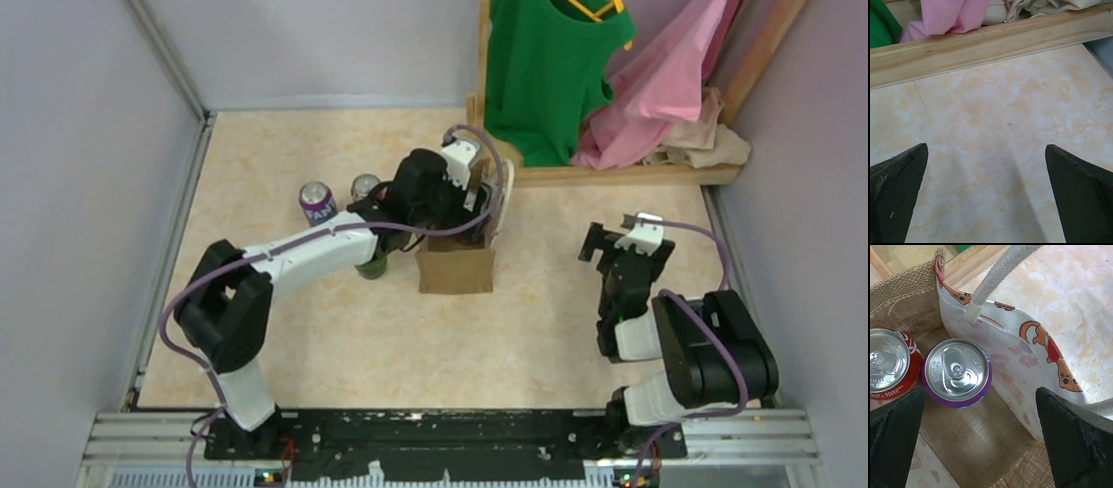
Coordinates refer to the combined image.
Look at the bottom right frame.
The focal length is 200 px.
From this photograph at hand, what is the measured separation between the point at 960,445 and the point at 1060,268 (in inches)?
12.63

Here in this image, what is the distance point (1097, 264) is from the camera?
34.8cm

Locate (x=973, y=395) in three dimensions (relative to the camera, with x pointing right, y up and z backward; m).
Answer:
(-0.016, -0.024, -0.169)

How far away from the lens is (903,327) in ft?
0.690

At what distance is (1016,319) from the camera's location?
6.17 inches

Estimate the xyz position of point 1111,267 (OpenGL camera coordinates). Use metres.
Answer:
(0.207, 0.172, -0.352)

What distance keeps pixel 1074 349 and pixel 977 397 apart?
0.682ft

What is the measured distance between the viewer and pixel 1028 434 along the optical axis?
279 mm

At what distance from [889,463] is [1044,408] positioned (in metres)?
0.094

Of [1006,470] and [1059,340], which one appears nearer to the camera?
[1006,470]

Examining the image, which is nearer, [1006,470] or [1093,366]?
[1006,470]

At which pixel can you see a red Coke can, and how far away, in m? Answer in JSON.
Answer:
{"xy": [875, 364], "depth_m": 0.155}

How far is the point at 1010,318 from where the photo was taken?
6.20 inches

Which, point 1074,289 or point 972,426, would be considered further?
point 1074,289

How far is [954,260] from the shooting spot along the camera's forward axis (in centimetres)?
25.1

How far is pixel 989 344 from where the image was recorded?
209 mm

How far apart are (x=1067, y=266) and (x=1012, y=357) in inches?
9.06

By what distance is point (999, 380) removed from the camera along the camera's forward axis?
0.258m

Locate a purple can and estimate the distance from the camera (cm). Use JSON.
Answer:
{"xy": [958, 371], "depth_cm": 16.7}
